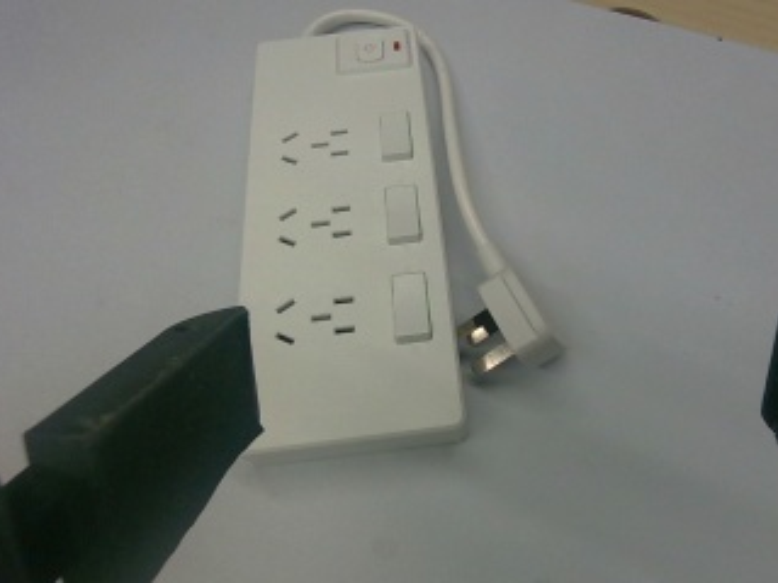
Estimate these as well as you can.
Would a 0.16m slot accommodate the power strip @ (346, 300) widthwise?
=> yes
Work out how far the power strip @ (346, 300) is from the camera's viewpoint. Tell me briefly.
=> Around 0.211m.
